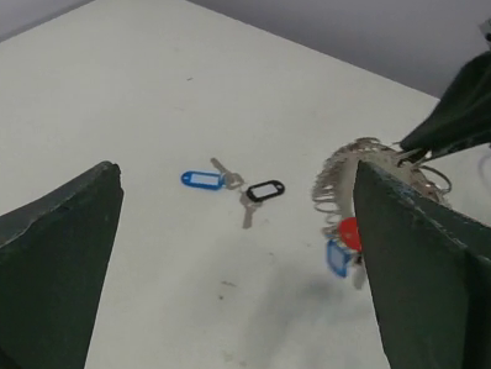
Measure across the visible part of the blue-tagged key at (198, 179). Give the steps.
True span: about 4.8 cm
Opposite edges: (180, 178), (223, 181)
Span in pixels = sqrt((223 - 180)^2 + (181 - 178)^2) = 43 px
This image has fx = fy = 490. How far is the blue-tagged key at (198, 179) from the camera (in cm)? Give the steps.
Depth = focal length * true span / span in pixels = 490 * 4.8 / 43 = 54.7 cm
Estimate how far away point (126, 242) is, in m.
0.463
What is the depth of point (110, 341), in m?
0.385
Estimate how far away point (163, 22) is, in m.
0.828
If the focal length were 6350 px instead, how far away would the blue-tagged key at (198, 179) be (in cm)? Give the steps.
Depth = focal length * true span / span in pixels = 6350 * 4.8 / 43 = 708.8 cm
